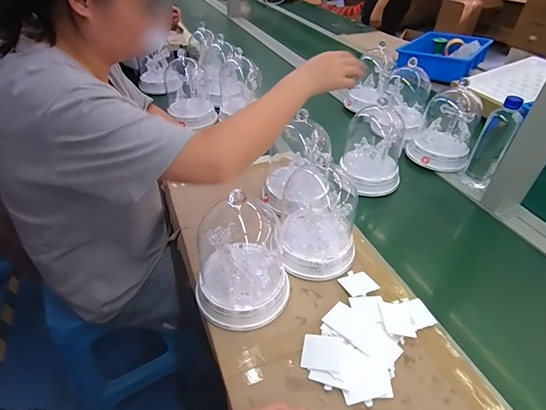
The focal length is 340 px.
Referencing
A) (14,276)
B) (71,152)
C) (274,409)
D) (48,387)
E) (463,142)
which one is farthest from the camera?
(14,276)

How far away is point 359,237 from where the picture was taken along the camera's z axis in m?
0.684

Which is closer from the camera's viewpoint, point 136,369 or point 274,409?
point 274,409

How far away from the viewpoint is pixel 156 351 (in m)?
1.047

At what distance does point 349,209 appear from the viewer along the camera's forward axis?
0.565 metres

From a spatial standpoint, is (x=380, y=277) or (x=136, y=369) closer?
(x=380, y=277)

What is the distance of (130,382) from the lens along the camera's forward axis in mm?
1025

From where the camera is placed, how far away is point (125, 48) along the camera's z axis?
0.663 metres

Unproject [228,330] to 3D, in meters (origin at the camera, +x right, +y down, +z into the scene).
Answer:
(-0.067, 0.190, 0.510)

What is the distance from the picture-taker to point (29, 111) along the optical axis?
0.533 metres

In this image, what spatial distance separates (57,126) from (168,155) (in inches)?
7.43

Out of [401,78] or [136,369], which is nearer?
[401,78]

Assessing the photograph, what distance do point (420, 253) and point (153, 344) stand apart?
845 mm

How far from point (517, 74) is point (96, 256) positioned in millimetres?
1464

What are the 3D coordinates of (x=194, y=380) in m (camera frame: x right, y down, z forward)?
(-0.265, 0.589, 1.132)

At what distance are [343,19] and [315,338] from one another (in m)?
2.379

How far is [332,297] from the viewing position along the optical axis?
56.6cm

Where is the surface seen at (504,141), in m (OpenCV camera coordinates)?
(0.495, -0.135, 0.720)

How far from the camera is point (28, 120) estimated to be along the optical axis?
541 millimetres

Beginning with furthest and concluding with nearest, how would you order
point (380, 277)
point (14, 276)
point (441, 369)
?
1. point (14, 276)
2. point (380, 277)
3. point (441, 369)

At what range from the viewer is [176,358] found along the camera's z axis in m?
1.068

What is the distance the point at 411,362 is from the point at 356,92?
893mm

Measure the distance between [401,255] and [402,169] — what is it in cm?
25.7
